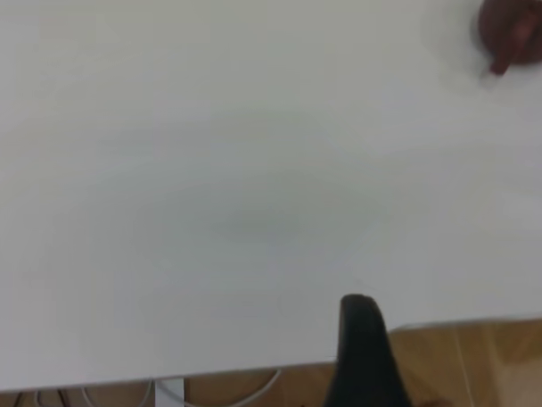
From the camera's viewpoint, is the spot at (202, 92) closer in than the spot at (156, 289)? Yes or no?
No.
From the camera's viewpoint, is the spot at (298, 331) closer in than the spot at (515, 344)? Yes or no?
Yes.
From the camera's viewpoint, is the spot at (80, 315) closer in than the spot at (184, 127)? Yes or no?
Yes.
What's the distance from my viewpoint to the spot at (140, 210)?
~50.8 centimeters.
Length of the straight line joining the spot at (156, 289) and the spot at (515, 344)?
~93.4 centimeters.
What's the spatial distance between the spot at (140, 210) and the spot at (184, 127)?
~9.6 centimeters.
